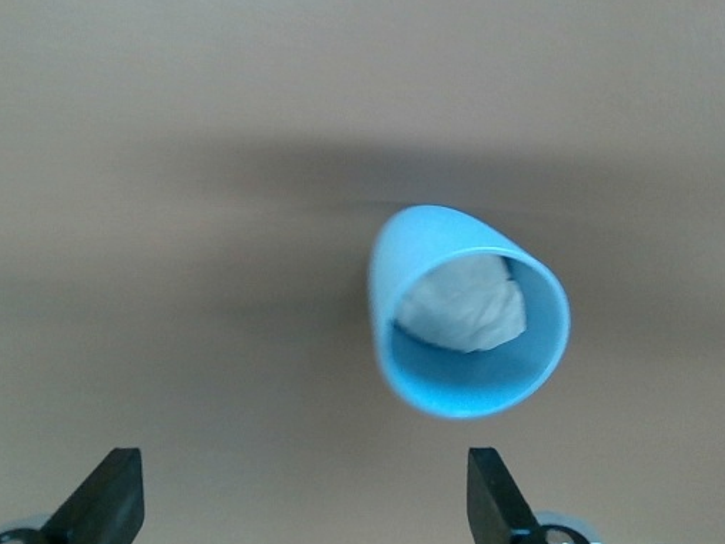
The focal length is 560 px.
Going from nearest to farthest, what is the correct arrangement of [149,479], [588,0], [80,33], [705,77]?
[80,33]
[588,0]
[705,77]
[149,479]

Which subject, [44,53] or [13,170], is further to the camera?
[13,170]

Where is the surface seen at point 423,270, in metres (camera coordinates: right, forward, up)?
(0.024, 0.221, 0.001)

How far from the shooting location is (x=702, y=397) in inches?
15.66

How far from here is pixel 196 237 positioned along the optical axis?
0.310m

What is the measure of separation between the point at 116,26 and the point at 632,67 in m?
0.271

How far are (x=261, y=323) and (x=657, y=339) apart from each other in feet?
0.851

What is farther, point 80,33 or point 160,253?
point 160,253

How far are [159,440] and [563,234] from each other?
0.946 feet

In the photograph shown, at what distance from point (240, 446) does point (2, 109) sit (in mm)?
246

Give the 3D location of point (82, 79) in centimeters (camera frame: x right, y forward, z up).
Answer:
(-14.3, 27.0, 9.8)

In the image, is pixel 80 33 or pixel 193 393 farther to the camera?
pixel 193 393

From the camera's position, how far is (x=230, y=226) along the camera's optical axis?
1.017 ft

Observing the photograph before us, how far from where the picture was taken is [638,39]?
11.58 inches

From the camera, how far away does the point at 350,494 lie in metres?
0.399

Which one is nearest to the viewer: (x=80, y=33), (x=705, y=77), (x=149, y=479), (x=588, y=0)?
(x=80, y=33)

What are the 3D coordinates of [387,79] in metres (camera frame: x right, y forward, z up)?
(0.013, 0.288, 0.101)

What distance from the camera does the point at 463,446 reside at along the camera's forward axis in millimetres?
391

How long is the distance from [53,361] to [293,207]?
177 mm

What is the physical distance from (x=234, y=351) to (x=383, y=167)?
0.145 m

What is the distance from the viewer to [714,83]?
0.309 meters

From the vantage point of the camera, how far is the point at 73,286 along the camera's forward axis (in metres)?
0.313

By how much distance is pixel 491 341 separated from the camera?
28.2cm
